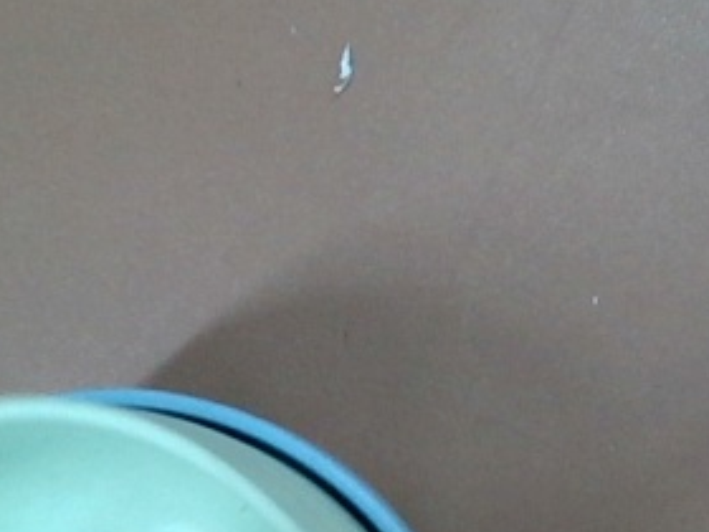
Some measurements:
Query: What's the depth of pixel 16,26 in this frame?
1: 0.061 metres 2: 0.031 metres 3: 0.247 metres 4: 0.123 metres
Result: 3
Query: What's the depth to pixel 244,87?
1: 0.236 metres 2: 0.115 metres 3: 0.486 metres
Result: 1
Query: Find the distance between pixel 500,150 and the camera.
1: 0.224 metres 2: 0.152 metres 3: 0.332 metres 4: 0.491 metres
Result: 1
Query: What's the distance to pixel 191,434 from the camera position?
1: 0.266 metres 2: 0.168 metres
Result: 2
Query: Roughly how far is pixel 654,135 from pixel 373,176 in the actual scene?
1: 0.030 metres 2: 0.064 metres 3: 0.137 metres
Result: 2
Query: From the camera, how far is pixel 654,135?
1: 0.127 metres 2: 0.375 metres 3: 0.218 metres
Result: 3
